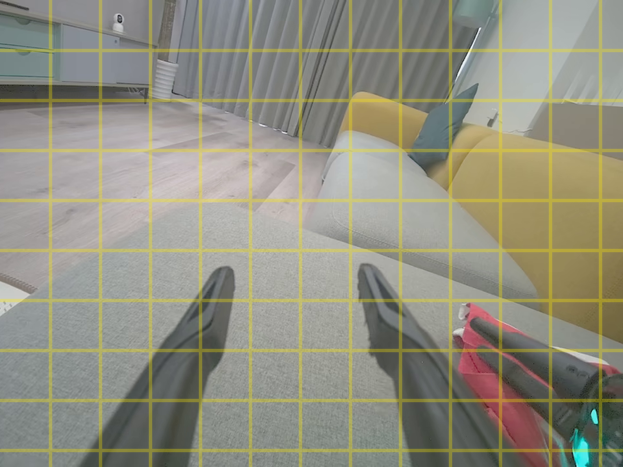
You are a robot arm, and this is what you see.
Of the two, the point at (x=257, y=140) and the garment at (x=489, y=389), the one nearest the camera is the garment at (x=489, y=389).
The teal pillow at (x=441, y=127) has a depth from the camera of 189.0 centimetres.
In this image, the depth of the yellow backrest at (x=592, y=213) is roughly 75.4 centimetres.
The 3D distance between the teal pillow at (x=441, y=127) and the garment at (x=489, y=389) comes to 190.2 centimetres.
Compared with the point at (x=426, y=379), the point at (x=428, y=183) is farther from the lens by 138.4 centimetres.
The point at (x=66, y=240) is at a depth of 86.5 centimetres.
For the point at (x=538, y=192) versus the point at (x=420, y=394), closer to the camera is the point at (x=420, y=394).
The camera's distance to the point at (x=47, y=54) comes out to 169.3 centimetres.
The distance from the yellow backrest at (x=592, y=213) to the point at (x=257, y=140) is 252.8 centimetres.
